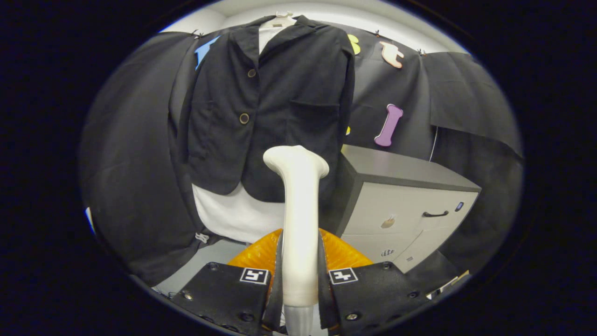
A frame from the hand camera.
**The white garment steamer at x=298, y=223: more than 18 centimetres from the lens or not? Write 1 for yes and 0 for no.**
0

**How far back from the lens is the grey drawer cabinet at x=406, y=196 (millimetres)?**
259 millimetres.

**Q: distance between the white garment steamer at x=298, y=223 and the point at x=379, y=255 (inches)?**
15.9 inches.

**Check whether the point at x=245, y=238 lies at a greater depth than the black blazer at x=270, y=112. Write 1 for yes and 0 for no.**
1

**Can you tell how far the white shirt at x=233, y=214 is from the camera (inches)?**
14.1 inches.

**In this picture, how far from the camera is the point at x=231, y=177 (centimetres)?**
31.6 centimetres.

